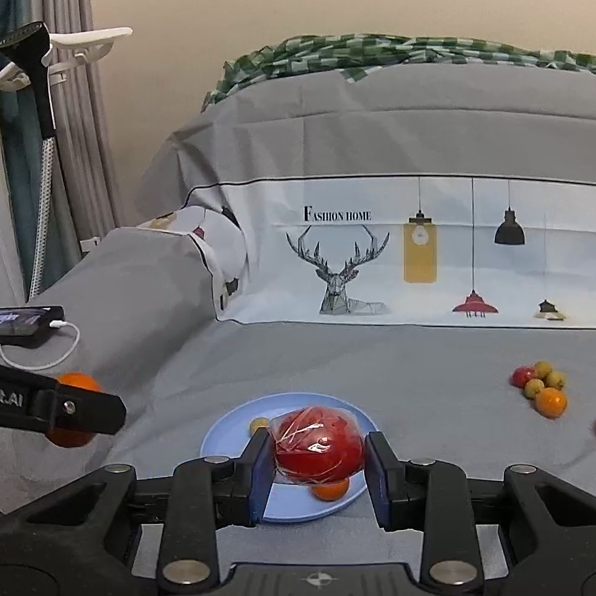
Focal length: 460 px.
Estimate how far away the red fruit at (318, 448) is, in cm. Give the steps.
Physical size ≈ 2.4 cm
Edges: (314, 406), (323, 483)
Apparent size = √((323 - 314)² + (483 - 406)²) = 78 px
Depth = focal length · physical size / apparent size = 460 · 2.4 / 78 = 14.2 cm
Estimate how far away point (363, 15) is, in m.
0.807
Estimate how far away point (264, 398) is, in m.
0.553
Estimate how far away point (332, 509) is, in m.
0.403
